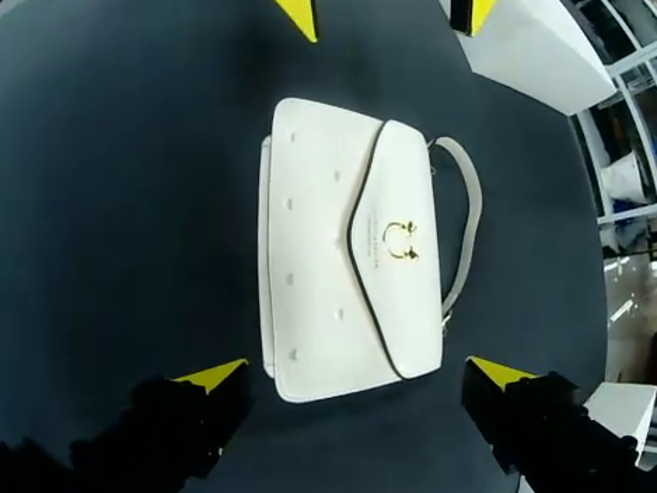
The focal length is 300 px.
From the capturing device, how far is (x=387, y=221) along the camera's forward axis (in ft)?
0.65

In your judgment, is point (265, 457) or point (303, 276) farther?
point (265, 457)

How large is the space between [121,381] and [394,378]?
215 millimetres

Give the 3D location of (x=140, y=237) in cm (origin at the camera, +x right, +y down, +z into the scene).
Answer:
(-15.0, -0.8, 20.3)

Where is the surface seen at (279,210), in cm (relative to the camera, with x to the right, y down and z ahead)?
(-3.0, -2.2, 17.9)

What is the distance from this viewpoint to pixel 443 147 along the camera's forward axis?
29.9 cm

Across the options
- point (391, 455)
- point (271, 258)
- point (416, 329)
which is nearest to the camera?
point (271, 258)

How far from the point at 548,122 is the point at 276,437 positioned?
0.62 meters

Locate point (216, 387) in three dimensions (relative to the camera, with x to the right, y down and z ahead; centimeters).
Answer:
(-3.6, 4.3, 8.1)

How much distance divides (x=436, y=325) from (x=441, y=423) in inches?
5.44

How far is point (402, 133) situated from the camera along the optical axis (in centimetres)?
21.8

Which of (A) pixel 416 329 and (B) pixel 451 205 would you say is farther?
(B) pixel 451 205

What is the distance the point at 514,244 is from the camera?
31.3 centimetres

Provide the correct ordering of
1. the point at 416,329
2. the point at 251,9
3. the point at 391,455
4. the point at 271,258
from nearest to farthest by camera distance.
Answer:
the point at 271,258 < the point at 416,329 < the point at 391,455 < the point at 251,9

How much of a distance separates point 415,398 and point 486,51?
45.3 centimetres

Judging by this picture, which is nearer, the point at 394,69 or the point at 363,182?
the point at 363,182

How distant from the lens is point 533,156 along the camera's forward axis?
35.7cm

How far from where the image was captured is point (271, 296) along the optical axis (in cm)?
17.0

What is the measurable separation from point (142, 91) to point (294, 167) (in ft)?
0.62

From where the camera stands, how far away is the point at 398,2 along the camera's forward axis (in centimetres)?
33.3

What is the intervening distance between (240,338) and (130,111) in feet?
0.75

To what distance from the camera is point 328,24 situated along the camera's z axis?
0.936ft

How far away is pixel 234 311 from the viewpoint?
21.6cm
